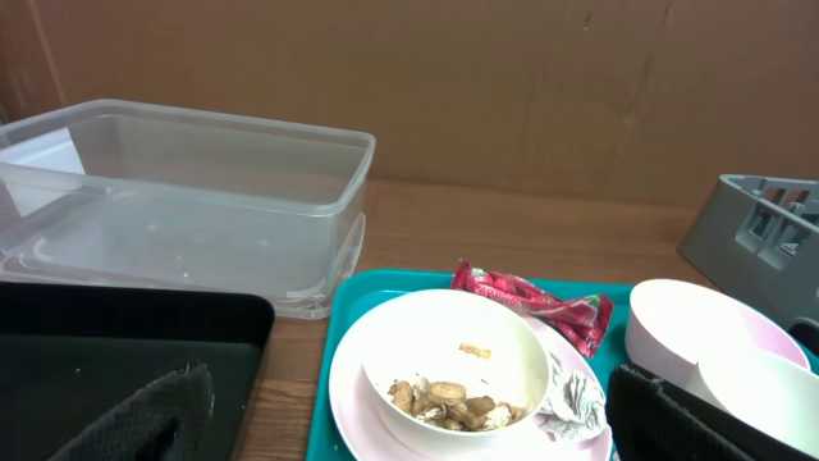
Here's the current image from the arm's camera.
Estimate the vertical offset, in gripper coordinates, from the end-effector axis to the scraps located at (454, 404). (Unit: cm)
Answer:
down by 13.2
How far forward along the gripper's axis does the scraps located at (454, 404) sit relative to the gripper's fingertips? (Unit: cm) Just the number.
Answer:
10.9
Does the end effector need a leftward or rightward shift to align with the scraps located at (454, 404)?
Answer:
right
